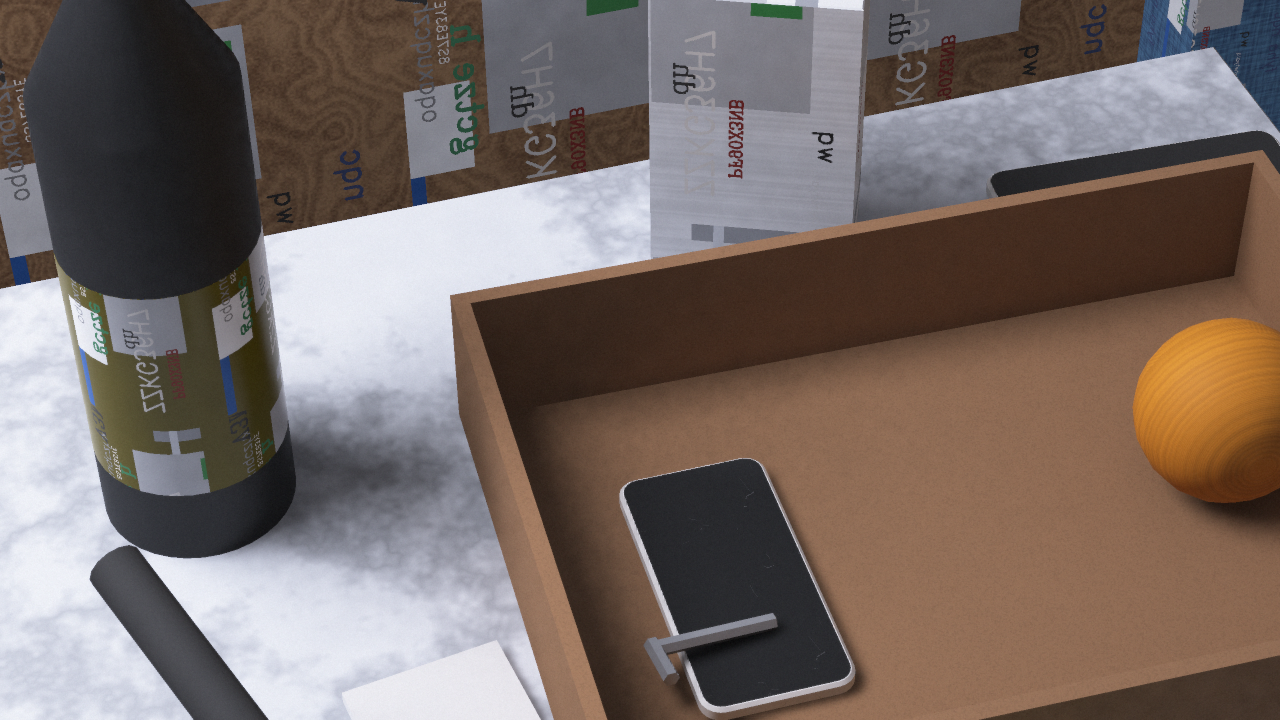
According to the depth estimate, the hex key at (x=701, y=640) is 3.9 feet from the camera.
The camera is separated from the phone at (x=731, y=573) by 4.0 feet.
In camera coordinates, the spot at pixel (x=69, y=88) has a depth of 3.6 feet.
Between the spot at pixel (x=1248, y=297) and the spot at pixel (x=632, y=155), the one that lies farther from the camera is the spot at pixel (x=632, y=155).
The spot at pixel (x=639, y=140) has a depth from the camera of 5.2 feet.
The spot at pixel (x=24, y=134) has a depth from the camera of 4.8 feet.
